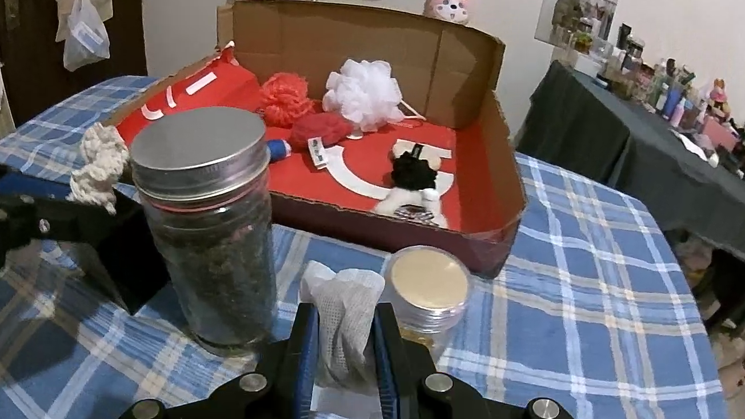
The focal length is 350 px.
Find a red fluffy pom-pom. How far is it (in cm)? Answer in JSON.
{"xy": [286, 101], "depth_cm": 37.3}
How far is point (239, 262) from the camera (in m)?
0.146
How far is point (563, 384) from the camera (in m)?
0.183
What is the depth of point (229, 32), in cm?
42.2
